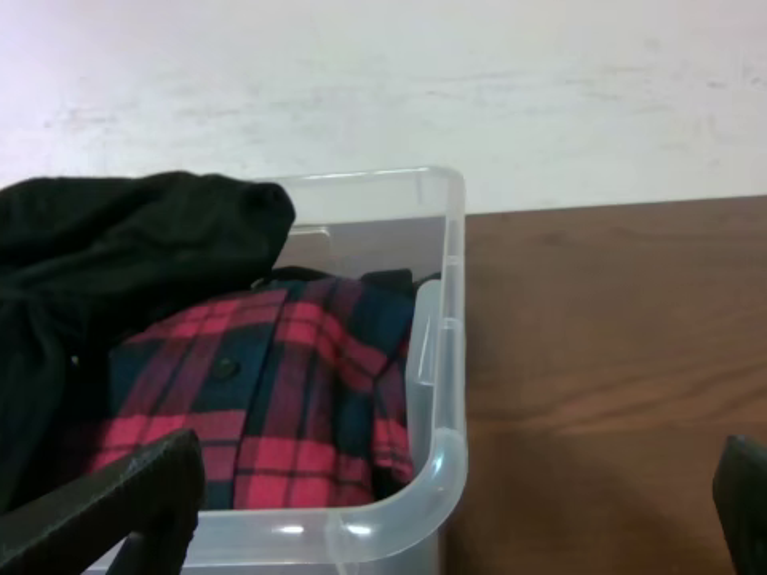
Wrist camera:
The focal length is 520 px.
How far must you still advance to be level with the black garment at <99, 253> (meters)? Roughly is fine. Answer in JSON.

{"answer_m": 0.18}

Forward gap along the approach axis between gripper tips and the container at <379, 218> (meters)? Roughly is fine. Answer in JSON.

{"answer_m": 0.27}

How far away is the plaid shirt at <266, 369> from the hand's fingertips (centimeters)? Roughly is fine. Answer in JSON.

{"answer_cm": 15}

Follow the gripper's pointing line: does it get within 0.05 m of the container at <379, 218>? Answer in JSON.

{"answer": false}

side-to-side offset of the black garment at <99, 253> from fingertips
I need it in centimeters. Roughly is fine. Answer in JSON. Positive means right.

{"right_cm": -19}

